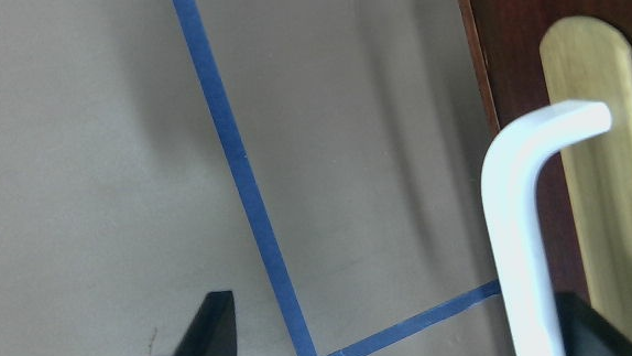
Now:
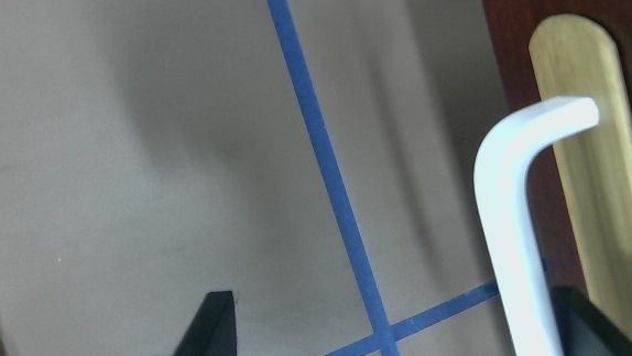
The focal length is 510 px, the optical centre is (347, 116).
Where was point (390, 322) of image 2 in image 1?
[318, 355]
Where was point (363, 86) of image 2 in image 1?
[288, 113]
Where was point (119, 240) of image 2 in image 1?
[25, 277]
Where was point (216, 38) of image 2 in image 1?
[126, 65]
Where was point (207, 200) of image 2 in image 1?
[119, 234]
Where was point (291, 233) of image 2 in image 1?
[210, 266]
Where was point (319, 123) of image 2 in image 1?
[240, 153]
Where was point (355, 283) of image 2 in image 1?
[280, 317]
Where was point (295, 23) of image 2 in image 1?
[213, 49]
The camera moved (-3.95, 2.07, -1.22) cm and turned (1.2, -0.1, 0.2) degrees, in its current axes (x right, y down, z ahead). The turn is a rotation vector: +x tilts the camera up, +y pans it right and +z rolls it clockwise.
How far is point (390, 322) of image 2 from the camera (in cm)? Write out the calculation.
In image 1: (318, 355)
Lens distortion: small
Without the rotation = (318, 355) rotated by (-1.2, 0.1, -0.2) degrees = (319, 368)
Shift in x = 319 − 390 = -71 px
Pixels from centre = 319 − 347 = -28 px
Depth = (focal length × move right − pixels from centre × move ahead) / shift = (510 × (-3.95) − (-28) × (-1.22)) / (-71) = (-2014.5 − 34.16) / (-71) = -2048.66 / (-71) = 28.9 cm
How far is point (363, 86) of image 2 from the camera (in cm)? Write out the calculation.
In image 1: (288, 113)
Lens distortion: small
Without the rotation = (288, 113) rotated by (-1.2, 0.1, -0.2) degrees = (289, 124)
Shift in x = 289 − 363 = -74 px
Pixels from centre = 289 − 347 = -58 px
Depth = (focal length × move right − pixels from centre × move ahead) / shift = (510 × (-3.95) − (-58) × (-1.22)) / (-74) = (-2014.5 − 70.76) / (-74) = -2085.26 / (-74) = 28.2 cm
